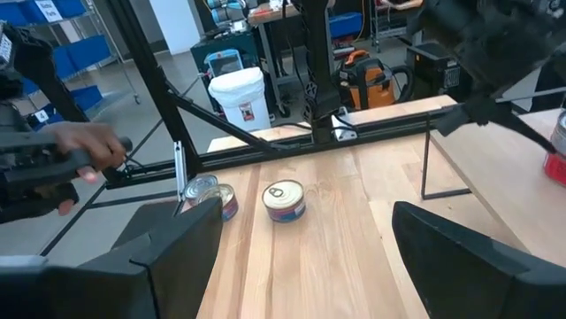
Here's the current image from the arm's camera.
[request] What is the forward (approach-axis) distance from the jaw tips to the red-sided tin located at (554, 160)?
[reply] 199 mm
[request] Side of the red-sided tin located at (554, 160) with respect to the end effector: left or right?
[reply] right
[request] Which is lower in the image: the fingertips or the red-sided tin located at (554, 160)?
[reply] the fingertips
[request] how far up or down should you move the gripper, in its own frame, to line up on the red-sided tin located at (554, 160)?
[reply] 55 mm down
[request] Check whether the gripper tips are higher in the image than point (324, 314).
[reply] yes
